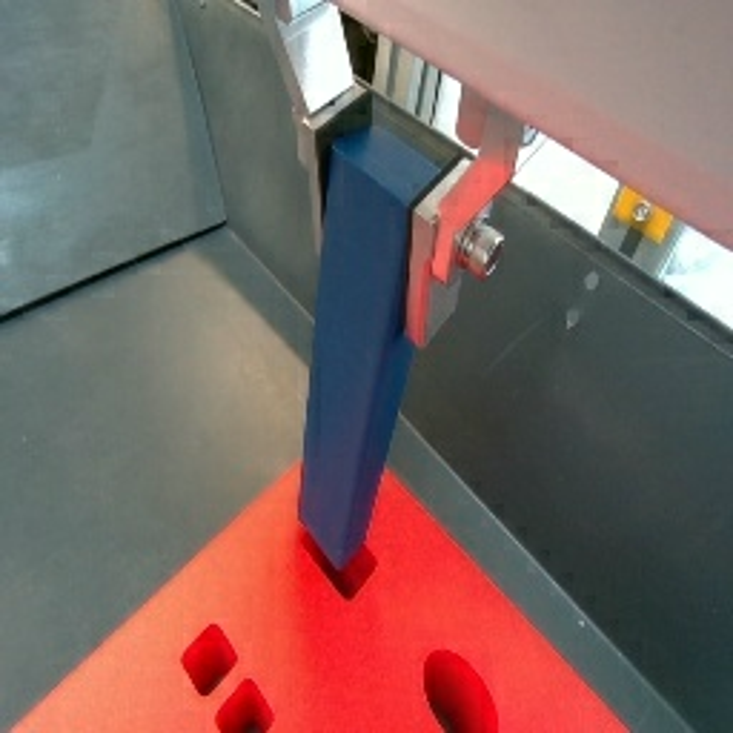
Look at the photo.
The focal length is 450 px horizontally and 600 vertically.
Depth ordering question: the spot at pixel <279, 353> in front of the spot at pixel <342, 81> relative to the camera? Reply YES or NO.
NO.
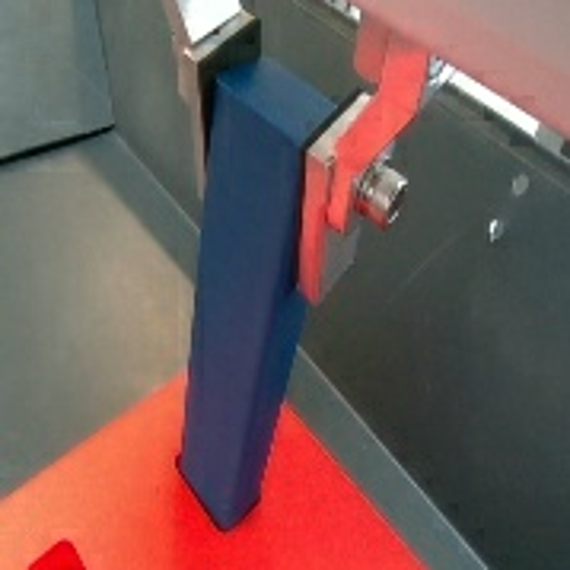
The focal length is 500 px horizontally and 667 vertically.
Depth ordering question: the spot at pixel <335, 39> in front of the spot at pixel <517, 542> relative to the camera? Reply YES or NO.
NO.
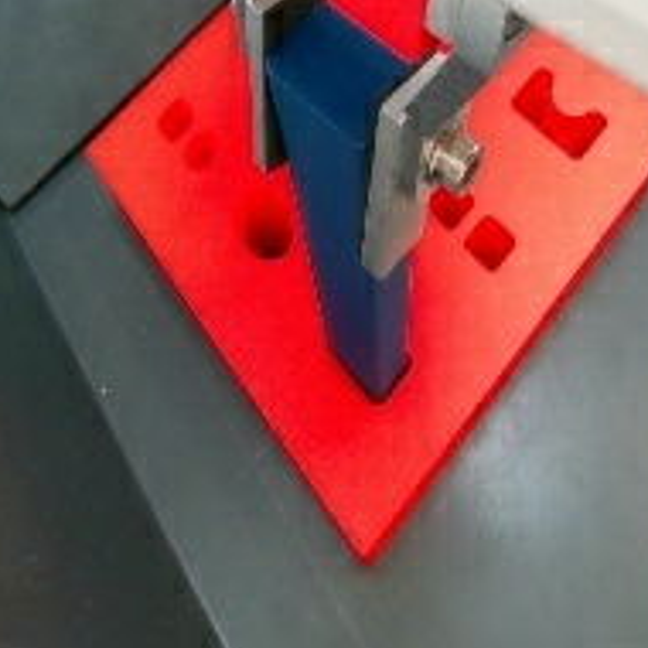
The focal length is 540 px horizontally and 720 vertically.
Depth ordering question: the spot at pixel <158, 148> in front of the spot at pixel <492, 308> relative to the camera? Reply YES or NO.
NO.
